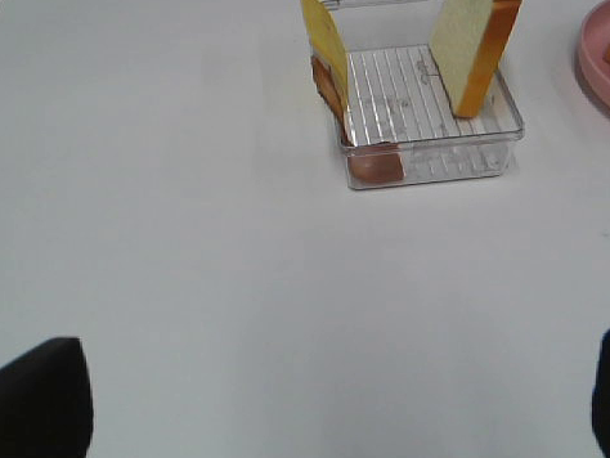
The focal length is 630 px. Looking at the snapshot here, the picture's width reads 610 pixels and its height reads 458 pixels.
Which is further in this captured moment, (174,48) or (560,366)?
(174,48)

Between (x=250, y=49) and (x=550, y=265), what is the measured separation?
0.338 metres

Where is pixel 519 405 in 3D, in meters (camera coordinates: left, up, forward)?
(-0.124, -0.103, 0.366)

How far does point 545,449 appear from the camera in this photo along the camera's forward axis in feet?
1.150

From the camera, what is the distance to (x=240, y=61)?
587 millimetres

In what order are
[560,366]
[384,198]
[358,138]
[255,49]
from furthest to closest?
[255,49] → [358,138] → [384,198] → [560,366]

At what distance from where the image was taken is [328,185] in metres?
0.484

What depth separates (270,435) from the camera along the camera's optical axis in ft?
1.200

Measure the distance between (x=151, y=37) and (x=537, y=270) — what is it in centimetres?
41.6

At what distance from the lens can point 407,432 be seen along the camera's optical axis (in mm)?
361

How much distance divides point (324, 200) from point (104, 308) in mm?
170

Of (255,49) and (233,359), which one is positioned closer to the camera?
(233,359)

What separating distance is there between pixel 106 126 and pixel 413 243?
0.904 ft

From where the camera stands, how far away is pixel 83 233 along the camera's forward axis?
0.467 metres

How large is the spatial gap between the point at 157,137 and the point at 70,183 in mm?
77

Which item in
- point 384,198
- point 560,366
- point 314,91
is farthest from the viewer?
point 314,91

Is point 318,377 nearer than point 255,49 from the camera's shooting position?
Yes

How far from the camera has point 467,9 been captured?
19.16 inches

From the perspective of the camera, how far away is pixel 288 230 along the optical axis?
45.9cm

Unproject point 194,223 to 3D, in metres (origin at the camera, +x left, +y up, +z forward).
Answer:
(0.080, 0.004, 0.467)

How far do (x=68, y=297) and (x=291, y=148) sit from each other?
198 mm

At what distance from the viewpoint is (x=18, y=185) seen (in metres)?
0.500

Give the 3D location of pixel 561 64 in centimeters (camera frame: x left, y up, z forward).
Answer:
(-23.2, 14.9, 56.2)
